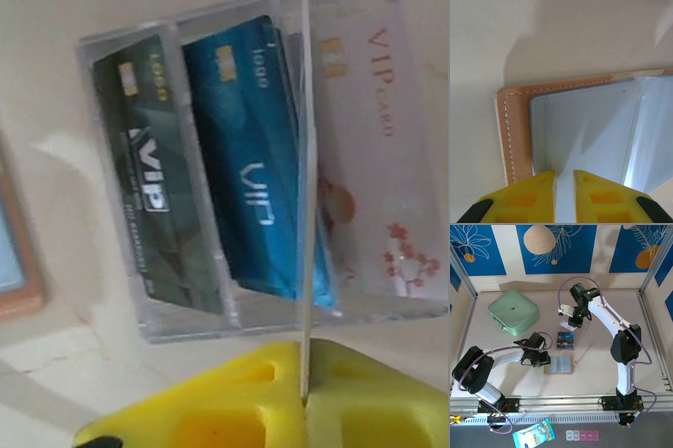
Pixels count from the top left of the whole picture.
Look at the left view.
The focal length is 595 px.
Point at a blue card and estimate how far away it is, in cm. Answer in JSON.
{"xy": [254, 160], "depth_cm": 18.9}
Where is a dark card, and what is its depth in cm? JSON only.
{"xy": [156, 181], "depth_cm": 20.5}
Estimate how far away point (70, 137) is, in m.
0.236
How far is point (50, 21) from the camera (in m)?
0.231
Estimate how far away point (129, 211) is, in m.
0.228
